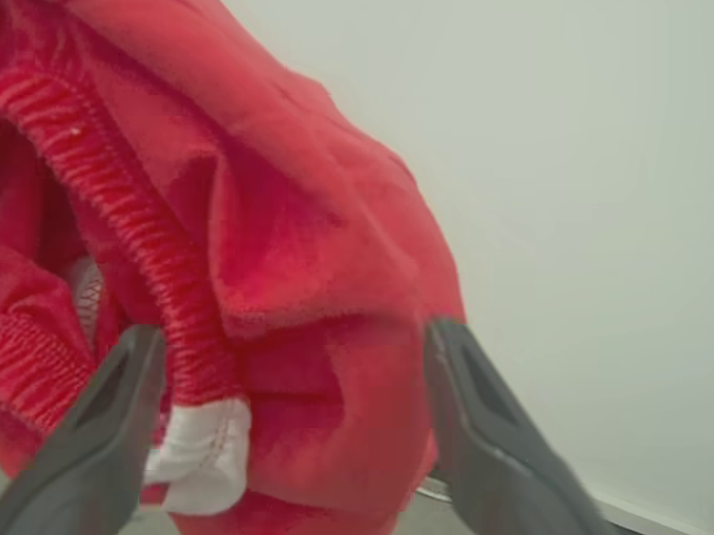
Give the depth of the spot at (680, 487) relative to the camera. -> 71.6 cm.
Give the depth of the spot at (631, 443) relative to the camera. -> 72.4 cm.
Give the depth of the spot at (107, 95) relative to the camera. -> 11.1 cm.
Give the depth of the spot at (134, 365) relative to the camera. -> 9.4 cm.
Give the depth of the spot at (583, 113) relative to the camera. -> 61.7 cm.
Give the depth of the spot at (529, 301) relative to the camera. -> 71.1 cm.
